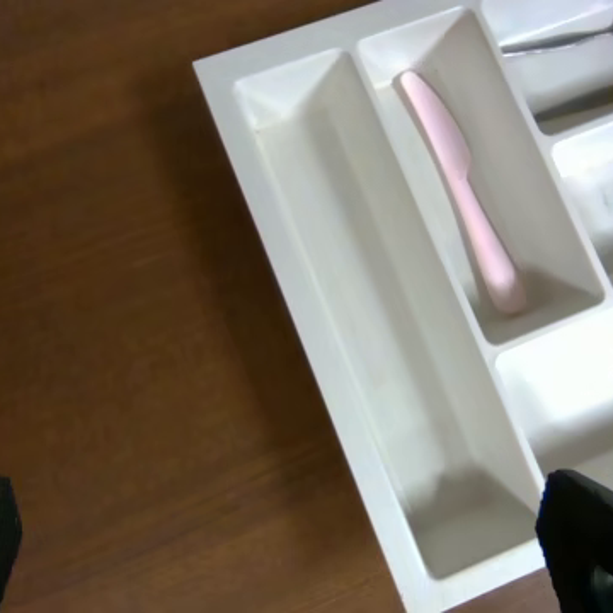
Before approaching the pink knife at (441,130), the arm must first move 10.7 cm to the right and 1.6 cm up.
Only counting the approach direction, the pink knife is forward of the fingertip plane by 31.5 cm.
